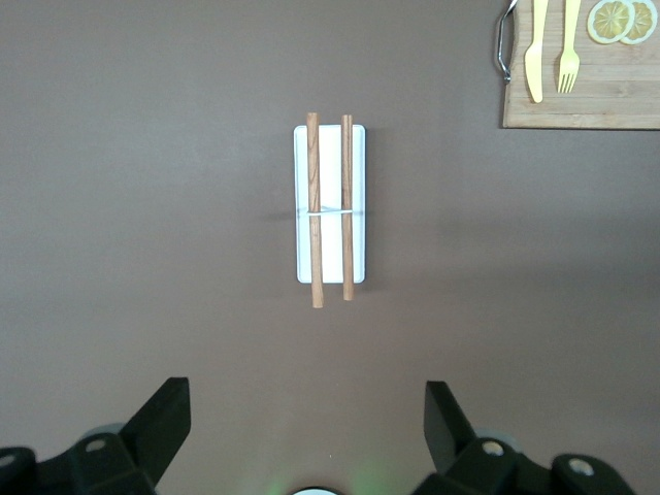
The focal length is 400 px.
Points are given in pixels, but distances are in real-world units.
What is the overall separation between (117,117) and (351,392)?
22.50 inches

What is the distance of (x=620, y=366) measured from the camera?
651 millimetres

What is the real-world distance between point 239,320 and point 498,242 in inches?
16.94

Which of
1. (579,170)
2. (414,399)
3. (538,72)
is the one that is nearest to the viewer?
(538,72)

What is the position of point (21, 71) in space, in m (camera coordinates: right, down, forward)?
(-0.464, -0.268, 0.590)

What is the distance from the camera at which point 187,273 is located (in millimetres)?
641

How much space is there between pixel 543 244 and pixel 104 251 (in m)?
0.695

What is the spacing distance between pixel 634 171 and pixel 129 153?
2.514ft

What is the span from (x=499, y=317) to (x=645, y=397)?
0.286 metres

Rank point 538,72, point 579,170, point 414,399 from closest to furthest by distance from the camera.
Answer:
1. point 538,72
2. point 579,170
3. point 414,399

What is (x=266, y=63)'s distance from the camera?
580 millimetres

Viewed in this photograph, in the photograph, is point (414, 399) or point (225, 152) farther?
point (414, 399)

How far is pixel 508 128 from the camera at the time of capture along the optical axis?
0.589 m

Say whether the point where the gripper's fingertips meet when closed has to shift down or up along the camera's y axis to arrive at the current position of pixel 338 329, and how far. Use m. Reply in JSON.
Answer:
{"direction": "down", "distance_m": 0.064}

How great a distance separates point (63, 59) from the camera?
585mm

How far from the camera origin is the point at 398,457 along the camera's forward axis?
69.2 cm

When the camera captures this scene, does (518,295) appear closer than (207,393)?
Yes

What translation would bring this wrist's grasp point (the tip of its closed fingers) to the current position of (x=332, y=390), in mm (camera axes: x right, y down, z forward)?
(9, 171, 508)

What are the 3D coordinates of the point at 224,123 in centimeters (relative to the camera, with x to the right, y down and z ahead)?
(-16.3, -19.3, 59.7)

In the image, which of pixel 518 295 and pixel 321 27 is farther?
pixel 518 295

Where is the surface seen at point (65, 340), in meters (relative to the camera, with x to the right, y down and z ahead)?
(-0.451, 0.150, 0.667)

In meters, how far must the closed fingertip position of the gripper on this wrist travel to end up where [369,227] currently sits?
0.472

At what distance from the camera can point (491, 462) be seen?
9.9 centimetres

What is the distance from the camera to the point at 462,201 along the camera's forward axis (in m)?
0.610

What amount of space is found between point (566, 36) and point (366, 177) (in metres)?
0.336

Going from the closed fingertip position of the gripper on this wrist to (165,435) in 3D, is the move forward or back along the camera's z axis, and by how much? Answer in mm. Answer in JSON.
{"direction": "back", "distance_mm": 35}

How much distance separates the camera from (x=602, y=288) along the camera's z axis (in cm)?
62.9
